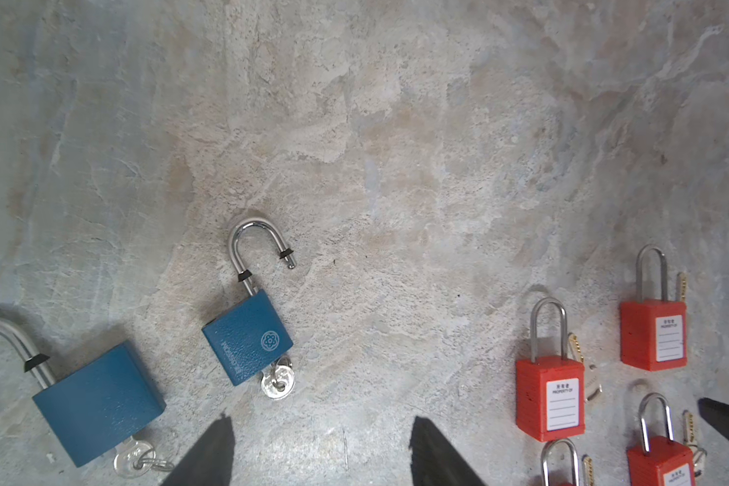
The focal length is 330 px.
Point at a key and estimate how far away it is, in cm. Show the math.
Pixel: (277, 381)
Edge pixels: (263, 392), (293, 370)
Size in pixels = √((293 - 263)² + (392 - 370)²) = 37 px
Real size ≈ 2.0 cm
Distance from the camera = focal length × real size / size in pixels = 330 × 2.0 / 37 = 17.8 cm
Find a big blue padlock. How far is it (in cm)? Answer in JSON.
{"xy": [100, 402], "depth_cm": 15.8}
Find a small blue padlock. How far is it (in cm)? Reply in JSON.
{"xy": [248, 338], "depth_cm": 17.7}
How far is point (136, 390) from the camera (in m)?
0.163
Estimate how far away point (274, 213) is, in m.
0.194
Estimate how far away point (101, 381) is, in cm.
15.8
